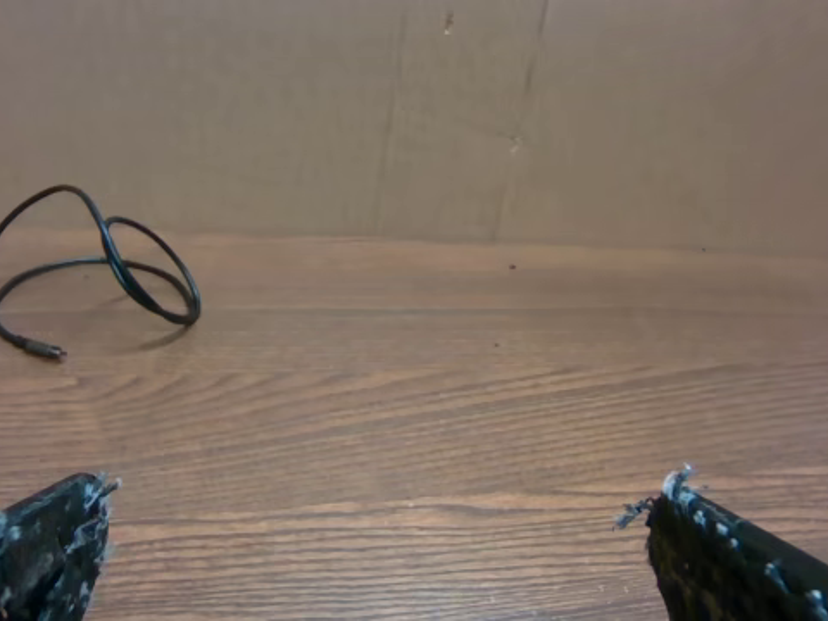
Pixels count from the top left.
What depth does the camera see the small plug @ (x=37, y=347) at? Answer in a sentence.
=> The small plug @ (x=37, y=347) is at a depth of 15.2in.
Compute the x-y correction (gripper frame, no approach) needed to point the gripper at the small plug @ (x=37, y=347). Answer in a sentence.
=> In the gripper's frame, pointing the fingers straight at the small plug @ (x=37, y=347) calls for a shift of 9.6in left and 4.7in down.
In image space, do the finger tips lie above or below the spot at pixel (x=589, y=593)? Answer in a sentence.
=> In the photo, the finger tips are above the spot at pixel (x=589, y=593).
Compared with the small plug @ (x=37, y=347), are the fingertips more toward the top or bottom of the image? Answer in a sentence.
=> The fingertips are closer to the bottom edge than the small plug @ (x=37, y=347).
